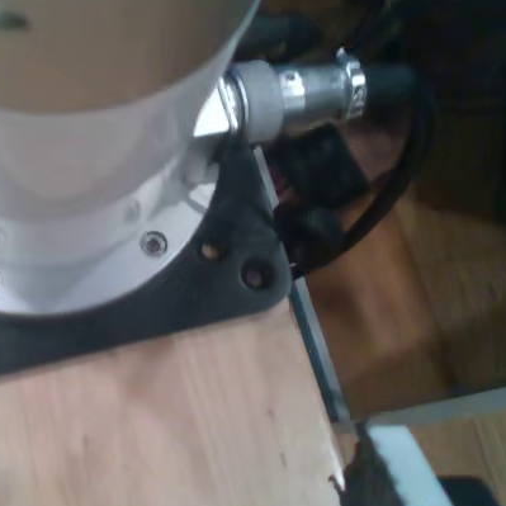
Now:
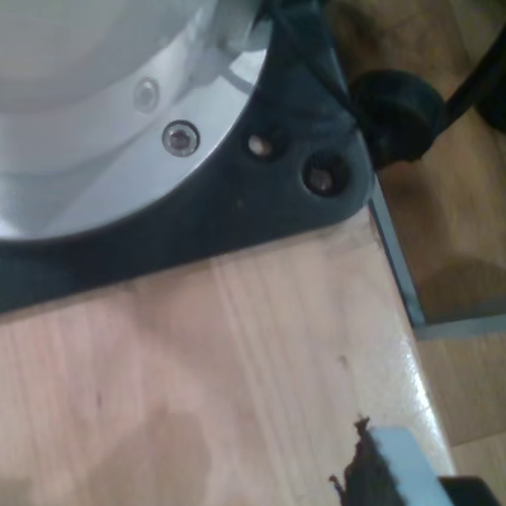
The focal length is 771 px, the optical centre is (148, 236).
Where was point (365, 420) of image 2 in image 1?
[286, 460]
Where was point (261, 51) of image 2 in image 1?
[212, 184]
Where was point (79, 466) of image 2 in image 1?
[69, 492]
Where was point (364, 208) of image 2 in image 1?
[285, 299]
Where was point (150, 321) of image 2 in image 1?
[126, 381]
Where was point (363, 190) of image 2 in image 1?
[284, 286]
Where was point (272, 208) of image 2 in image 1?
[218, 297]
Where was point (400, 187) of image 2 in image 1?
[328, 298]
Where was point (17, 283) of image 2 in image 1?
[27, 348]
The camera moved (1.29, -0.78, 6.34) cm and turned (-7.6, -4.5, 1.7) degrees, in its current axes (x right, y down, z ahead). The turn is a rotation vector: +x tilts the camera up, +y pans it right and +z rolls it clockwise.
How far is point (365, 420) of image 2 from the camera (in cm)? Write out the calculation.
Match in image 1: (286, 460)
Lens distortion: small
With the camera's turn undone = (286, 460) rotated by (7.6, 4.5, -1.7) degrees = (350, 350)
Shift in y = 350 - 420 = -70 px
Pixels from centre = 350 - 236 = 114 px
Depth = (focal length × move down - pixels from centre × move ahead) / shift = (771 × (-0.78) - 114 × 6.34) / (-70) = (-601.38 - 722.76) / (-70) = -1324.14 / (-70) = 18.9 cm
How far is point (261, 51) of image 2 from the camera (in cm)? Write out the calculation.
Match in image 1: (212, 184)
Lens distortion: small
With the camera's turn undone = (212, 184) rotated by (7.6, 4.5, -1.7) degrees = (272, 76)
Shift in y = 76 - 51 = 25 px
Pixels from centre = 76 - 236 = -160 px
Depth = (focal length × move down - pixels from centre × move ahead) / shift = (771 × (-0.78) - (-160) × 6.34) / 25 = (-601.38 - (-1014.4)) / 25 = 413.02 / 25 = 16.5 cm
